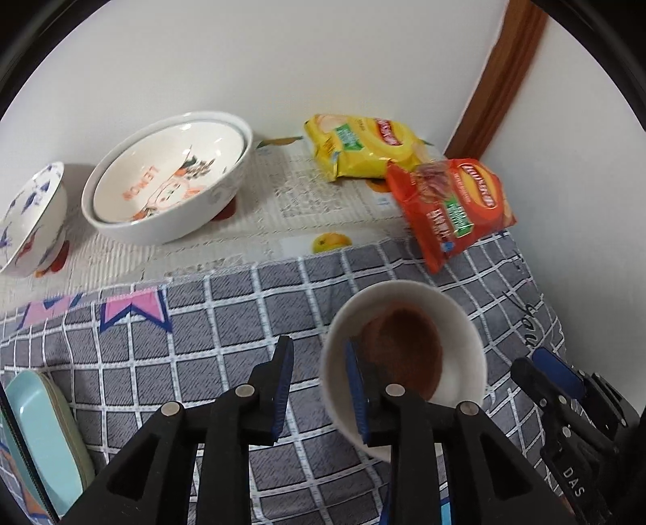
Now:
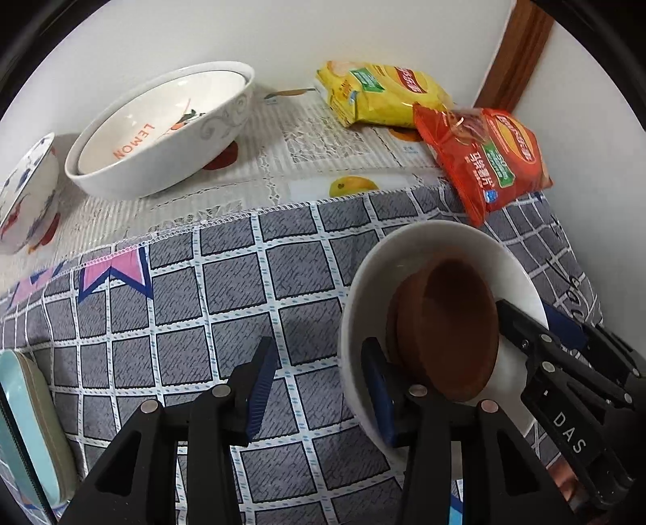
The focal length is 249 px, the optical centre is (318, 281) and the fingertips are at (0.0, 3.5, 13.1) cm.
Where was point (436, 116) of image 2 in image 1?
[405, 175]
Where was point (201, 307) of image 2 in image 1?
[214, 341]
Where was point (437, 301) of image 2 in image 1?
[393, 338]
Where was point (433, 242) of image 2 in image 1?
[390, 296]
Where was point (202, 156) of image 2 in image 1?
[210, 215]
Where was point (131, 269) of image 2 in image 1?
[151, 308]
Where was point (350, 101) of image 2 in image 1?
[332, 160]
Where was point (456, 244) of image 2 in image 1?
[408, 296]
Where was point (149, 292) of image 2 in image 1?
[169, 327]
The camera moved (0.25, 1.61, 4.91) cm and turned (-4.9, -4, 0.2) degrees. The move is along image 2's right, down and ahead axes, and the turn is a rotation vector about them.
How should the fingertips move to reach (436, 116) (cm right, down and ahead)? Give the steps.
Match in image 1: (405, 175)
Lens distortion: too large to triangulate
Depth by eye ≈ 16.6 cm
Right of the camera ≈ 10.4 cm
Down from the camera ≈ -14.5 cm
Offset = (right, down, depth) - fingertips = (10.4, -14.5, 16.6) - (0.0, 3.5, 13.1) = (10.4, -18.0, 3.5) cm
Would the fingertips close on that exact spot? no
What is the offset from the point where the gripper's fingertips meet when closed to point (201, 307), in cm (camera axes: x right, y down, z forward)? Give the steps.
Match in image 1: (214, 341)
Lens distortion: small
Corrected for the turn = (214, 341) rotated by (4.9, 4, -0.2) degrees = (236, 318)
Parallax in x = 236 - 201 = 35 px
Pixels from centre = 236 - 318 = -82 px
Depth = (focal length · move right - pixels from centre · move ahead) / parallax = (249 · 0.25 - (-82) · 4.91) / 35 = (62.25 - (-402.62)) / 35 = 464.87 / 35 = 13.3 cm
Right of the camera ≈ -6.8 cm
Down from the camera ≈ 1.5 cm
Offset = (right, down, depth) - fingertips = (-6.8, 1.5, 13.3) - (0.0, 3.5, 13.1) = (-6.8, -2.0, 0.2) cm
Would the fingertips close on that exact spot? no
